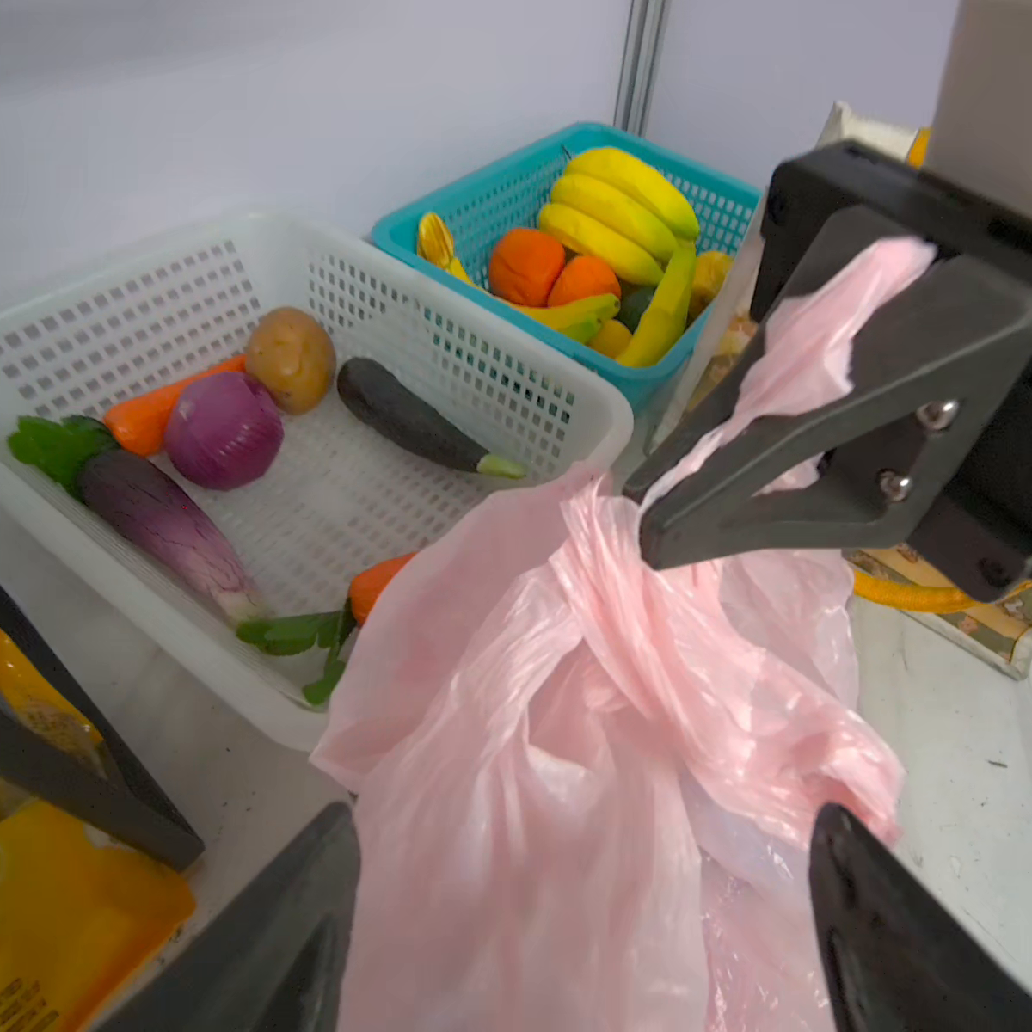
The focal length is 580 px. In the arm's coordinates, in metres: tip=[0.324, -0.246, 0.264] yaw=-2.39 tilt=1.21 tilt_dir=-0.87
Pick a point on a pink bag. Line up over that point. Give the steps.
Pink bag: at (598, 736)
Where the gripper would land: (519, 994)
Offset right in the image ≈ 0.005 m
Offset up in the image ≈ 0.023 m
Image right, in the arm's axes = (cos(yaw), sin(yaw)) = (cos(-2.39), sin(-2.39)) = (-0.731, -0.683)
Image up, in the arm's axes = (-sin(yaw), cos(yaw)) = (0.683, -0.731)
Move = offset right × image right + offset up × image up = 0.005 × (-0.731, -0.683) + 0.023 × (0.683, -0.731) = (0.012, -0.020) m
Goal = tip + move = (0.324, -0.246) + (0.012, -0.020) = (0.336, -0.266) m
Distance to move = √(0.012² + (-0.020)²) = 0.023 m
Already lined up (within 0.02 m)? 0.023 ≥ 0.02, so no
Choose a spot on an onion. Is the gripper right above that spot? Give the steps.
Onion: at (224, 432)
Where the gripper would land: (519, 994)
Offset right in the image ≈ -0.207 m
Offset up in the image ≈ 0.256 m
Image right, in the arm's axes = (cos(yaw), sin(yaw)) = (cos(-2.39), sin(-2.39)) = (-0.731, -0.683)
Image up, in the arm's axes = (-sin(yaw), cos(yaw)) = (0.683, -0.731)
Move = offset right × image right + offset up × image up = -0.207 × (-0.731, -0.683) + 0.256 × (0.683, -0.731) = (0.326, -0.046) m
Goal = tip + move = (0.324, -0.246) + (0.326, -0.046) = (0.650, -0.292) m
Distance to move = √(0.326² + (-0.046)²) = 0.329 m
Lined up (within 0.02 m)? 0.329 ≥ 0.02, so no
